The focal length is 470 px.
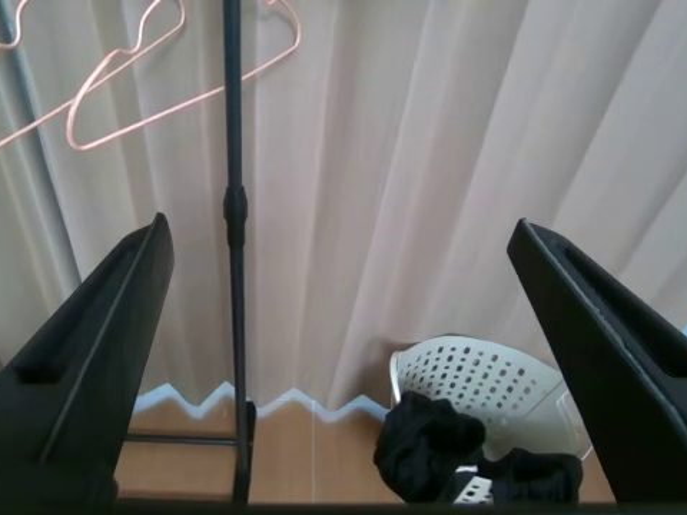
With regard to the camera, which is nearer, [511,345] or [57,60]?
[57,60]

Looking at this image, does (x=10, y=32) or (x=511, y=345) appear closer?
(x=10, y=32)

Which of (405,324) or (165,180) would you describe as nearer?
(165,180)

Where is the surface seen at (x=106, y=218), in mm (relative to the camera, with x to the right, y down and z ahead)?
(-473, -79, 906)

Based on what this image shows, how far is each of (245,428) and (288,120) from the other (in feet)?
2.190

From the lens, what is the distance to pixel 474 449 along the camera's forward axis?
939 millimetres

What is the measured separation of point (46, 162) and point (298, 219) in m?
0.472

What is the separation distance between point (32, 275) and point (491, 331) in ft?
3.648

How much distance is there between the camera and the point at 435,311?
44.11 inches

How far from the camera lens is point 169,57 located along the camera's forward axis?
71.1 cm

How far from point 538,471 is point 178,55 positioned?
1.025m

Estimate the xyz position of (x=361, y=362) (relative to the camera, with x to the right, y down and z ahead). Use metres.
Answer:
(0.048, 0.284, 1.274)

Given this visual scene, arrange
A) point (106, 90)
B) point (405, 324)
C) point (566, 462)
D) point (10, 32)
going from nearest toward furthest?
point (10, 32) < point (106, 90) < point (566, 462) < point (405, 324)

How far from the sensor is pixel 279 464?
1.236 meters

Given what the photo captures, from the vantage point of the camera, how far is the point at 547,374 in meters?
1.176

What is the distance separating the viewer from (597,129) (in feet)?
2.712

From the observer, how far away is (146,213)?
89.4 centimetres

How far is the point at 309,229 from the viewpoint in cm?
101.2

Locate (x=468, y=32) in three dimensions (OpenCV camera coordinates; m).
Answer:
(0.189, -0.342, 0.724)

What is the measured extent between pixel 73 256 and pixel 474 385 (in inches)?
41.47

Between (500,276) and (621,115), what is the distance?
0.398m

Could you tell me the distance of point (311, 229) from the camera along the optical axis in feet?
3.332

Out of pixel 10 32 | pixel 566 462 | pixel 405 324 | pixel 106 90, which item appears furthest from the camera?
pixel 405 324
